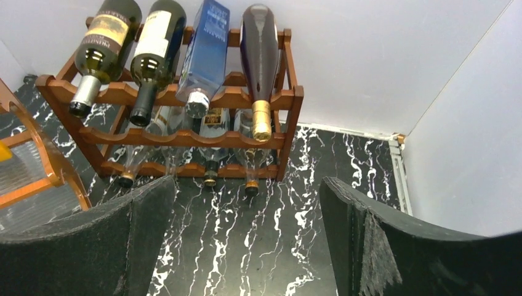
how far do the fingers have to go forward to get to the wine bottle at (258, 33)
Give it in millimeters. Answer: 398 millimeters
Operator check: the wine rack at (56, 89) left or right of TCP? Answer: left
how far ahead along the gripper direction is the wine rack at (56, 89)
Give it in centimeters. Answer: 27.4 centimeters
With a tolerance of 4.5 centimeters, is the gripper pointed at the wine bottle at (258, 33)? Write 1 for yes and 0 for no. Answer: 0
